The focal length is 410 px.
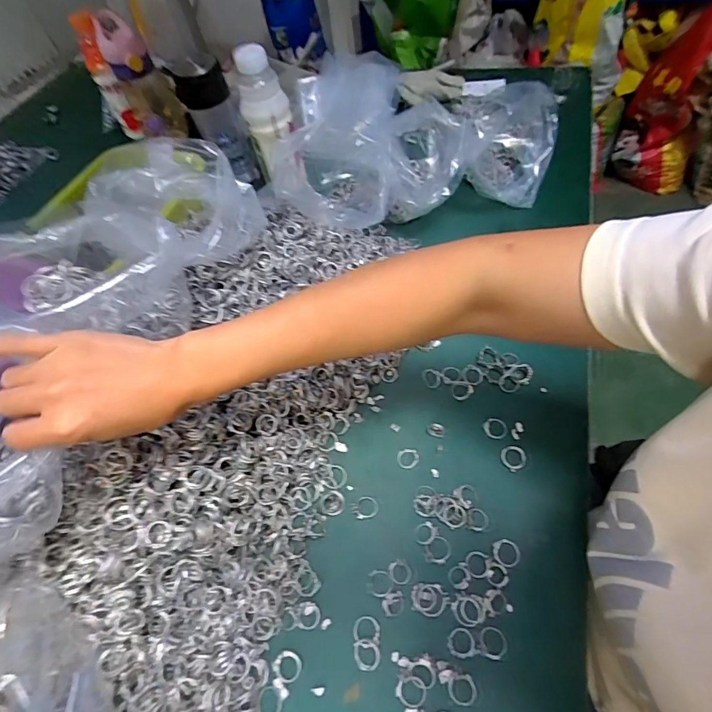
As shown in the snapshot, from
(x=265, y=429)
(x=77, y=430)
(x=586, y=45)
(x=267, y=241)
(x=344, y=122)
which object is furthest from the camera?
(x=586, y=45)

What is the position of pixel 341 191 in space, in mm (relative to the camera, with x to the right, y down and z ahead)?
(-23, -256, 638)

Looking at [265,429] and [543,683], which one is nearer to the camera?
[543,683]

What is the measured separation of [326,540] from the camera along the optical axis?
1.257 ft

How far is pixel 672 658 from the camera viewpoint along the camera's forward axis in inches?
7.68

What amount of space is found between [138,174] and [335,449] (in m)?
0.357

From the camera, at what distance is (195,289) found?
0.458m

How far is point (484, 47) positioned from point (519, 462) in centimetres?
164.9

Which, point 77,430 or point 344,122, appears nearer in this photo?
point 77,430

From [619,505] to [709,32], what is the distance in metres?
1.639

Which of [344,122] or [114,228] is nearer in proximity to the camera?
[114,228]

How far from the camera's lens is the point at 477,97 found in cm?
73.7

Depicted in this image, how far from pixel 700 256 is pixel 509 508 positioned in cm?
26.1

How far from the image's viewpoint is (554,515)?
382 millimetres

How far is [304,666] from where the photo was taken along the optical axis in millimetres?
337

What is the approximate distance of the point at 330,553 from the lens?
37.8 centimetres

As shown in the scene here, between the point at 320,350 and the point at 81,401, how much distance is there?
14.9 cm

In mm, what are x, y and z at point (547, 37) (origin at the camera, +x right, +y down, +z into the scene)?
(660, -1096, 1409)

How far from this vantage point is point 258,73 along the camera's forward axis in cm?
53.9

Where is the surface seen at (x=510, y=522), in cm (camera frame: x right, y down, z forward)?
(14.2, 15.3, 37.6)

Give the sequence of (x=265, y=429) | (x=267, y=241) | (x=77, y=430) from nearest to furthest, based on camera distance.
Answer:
(x=77, y=430) < (x=265, y=429) < (x=267, y=241)

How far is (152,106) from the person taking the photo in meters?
0.730

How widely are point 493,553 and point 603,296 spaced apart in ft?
0.800
